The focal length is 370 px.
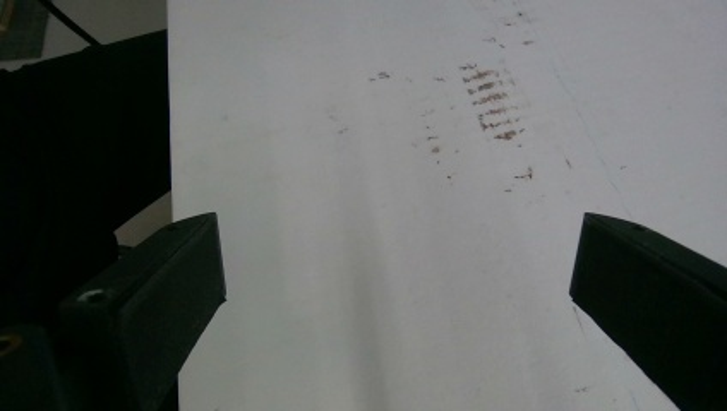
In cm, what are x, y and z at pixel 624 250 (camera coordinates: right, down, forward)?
(5.5, 1.0, 7.8)

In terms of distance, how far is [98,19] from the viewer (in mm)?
1184

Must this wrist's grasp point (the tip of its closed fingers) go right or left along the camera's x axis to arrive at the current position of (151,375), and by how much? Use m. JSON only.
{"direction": "left", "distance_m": 0.045}

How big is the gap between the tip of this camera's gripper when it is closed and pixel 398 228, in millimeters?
134

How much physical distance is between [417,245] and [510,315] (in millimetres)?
70

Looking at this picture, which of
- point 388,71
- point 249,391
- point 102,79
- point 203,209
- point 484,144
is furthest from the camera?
point 102,79

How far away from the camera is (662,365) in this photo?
0.072 metres

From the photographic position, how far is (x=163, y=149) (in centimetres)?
45.4

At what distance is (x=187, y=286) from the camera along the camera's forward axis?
7.7 centimetres

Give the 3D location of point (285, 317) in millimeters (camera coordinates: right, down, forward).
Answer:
(-47, 68, 224)

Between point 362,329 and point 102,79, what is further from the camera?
point 102,79

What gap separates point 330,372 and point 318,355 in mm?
12

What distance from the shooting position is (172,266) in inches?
2.83

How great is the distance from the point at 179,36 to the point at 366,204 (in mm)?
210

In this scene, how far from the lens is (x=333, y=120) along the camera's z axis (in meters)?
0.274

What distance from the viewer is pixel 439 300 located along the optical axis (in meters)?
0.229

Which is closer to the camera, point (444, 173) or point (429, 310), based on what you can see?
point (429, 310)

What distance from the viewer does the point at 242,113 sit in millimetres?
275

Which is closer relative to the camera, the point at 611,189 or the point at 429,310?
the point at 429,310

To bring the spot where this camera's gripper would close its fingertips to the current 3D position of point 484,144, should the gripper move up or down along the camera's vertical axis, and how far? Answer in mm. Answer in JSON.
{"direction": "up", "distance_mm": 50}

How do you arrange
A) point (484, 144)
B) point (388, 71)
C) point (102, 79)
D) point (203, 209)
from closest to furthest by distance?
point (203, 209) < point (484, 144) < point (388, 71) < point (102, 79)

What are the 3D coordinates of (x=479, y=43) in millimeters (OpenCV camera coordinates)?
(95, -132, 304)

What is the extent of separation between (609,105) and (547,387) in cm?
21.2

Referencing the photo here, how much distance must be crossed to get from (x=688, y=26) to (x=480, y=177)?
24.1 centimetres

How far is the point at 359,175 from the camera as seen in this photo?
25.9 cm

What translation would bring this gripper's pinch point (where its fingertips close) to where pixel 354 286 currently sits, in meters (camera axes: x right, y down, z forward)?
(-0.014, 0.044, 0.119)

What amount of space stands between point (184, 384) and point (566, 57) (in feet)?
1.177
